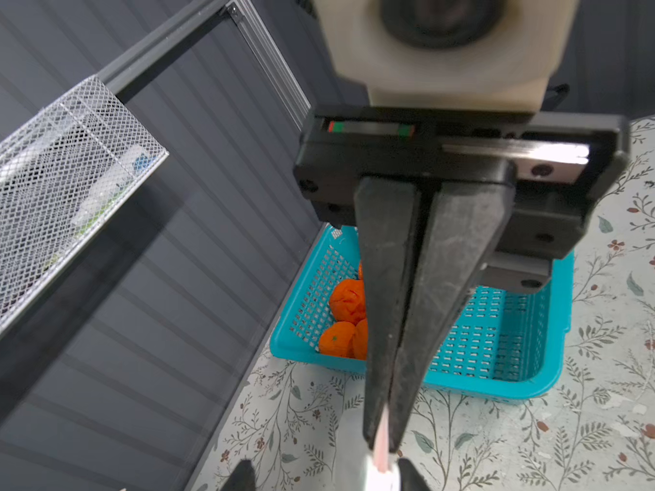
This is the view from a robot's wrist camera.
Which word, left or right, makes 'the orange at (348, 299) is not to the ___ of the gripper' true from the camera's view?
left
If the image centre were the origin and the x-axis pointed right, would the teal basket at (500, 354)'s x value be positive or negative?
positive
